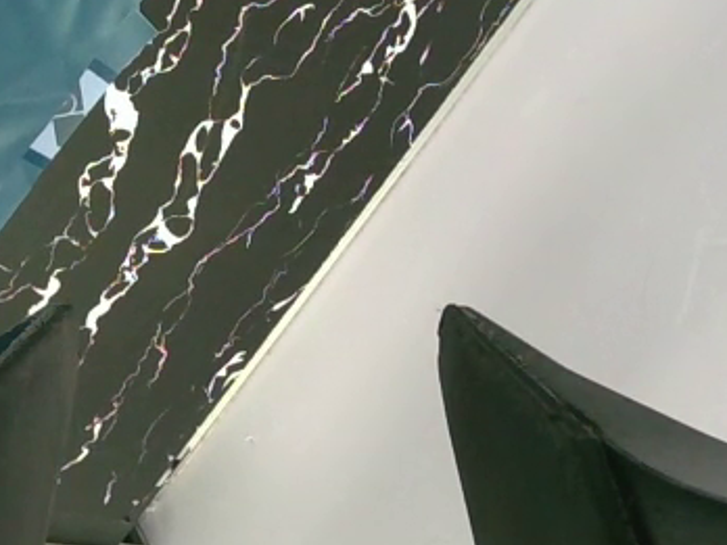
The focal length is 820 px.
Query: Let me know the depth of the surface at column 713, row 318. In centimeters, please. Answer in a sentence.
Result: The depth is 43.8 cm.
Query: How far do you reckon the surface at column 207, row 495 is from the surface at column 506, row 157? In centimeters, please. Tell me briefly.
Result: 31.3 cm or so.
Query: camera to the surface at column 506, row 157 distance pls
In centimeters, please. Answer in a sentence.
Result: The camera is 52.7 cm from the surface at column 506, row 157.
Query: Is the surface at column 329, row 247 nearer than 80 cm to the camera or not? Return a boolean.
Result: true
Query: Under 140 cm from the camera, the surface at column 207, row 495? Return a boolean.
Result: true
